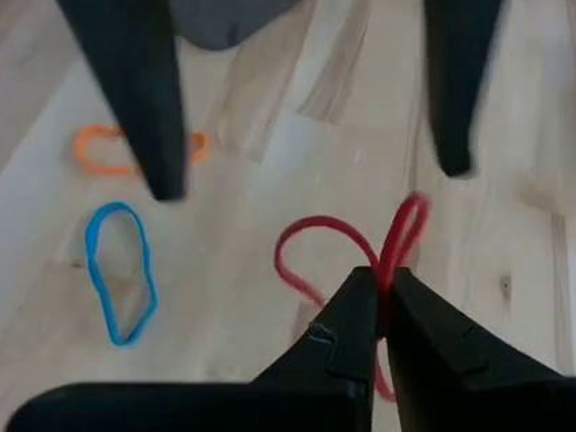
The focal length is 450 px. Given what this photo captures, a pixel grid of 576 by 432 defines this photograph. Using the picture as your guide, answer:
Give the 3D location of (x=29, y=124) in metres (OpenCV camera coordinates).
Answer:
(-0.150, -0.054, 0.280)

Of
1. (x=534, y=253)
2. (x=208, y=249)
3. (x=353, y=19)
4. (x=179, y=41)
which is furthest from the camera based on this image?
(x=353, y=19)

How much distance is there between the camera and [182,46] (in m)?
0.32

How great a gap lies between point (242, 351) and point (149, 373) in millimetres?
46

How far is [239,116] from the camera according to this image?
0.30 m

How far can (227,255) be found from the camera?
0.26 meters

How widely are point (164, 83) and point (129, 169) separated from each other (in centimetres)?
19.2

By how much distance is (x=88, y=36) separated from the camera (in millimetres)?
91

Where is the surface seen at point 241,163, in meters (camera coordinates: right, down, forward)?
(-0.028, -0.033, 0.288)

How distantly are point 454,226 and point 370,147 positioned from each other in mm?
79

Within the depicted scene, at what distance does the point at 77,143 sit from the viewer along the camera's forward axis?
0.28m

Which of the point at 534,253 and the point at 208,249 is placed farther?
the point at 534,253

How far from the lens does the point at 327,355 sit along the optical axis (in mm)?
64

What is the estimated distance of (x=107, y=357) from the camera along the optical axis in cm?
22.9

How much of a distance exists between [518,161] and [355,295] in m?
0.29

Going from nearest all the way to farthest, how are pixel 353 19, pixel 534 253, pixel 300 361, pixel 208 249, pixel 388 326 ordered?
pixel 300 361, pixel 388 326, pixel 208 249, pixel 534 253, pixel 353 19

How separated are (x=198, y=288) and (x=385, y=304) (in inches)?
6.88

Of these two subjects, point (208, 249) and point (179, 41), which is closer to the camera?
point (208, 249)

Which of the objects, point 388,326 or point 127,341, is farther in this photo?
point 127,341

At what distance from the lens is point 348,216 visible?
0.28 metres

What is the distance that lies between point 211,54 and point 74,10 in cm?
24.7

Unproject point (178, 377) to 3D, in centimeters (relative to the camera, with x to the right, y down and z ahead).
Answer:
(-5.3, 8.0, 22.9)

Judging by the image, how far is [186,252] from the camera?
0.26 m
